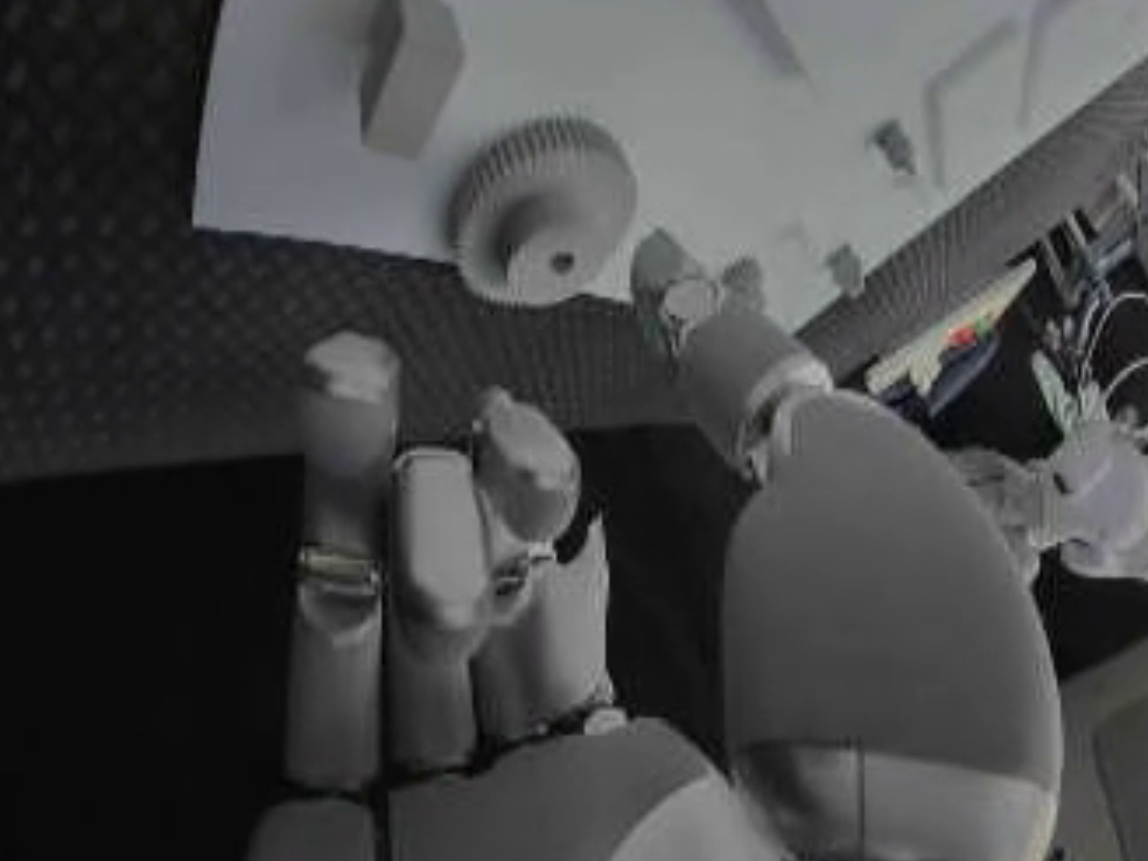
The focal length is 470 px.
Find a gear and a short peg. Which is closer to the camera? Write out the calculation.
Gear: pixel (540, 204), depth ≈ 12.2 cm
Short peg: pixel (414, 57), depth ≈ 6.3 cm
Comparison: 6.3 < 12.2
Closer to the camera: short peg
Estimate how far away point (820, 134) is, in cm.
16.6
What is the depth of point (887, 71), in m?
0.141
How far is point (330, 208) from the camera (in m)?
0.105
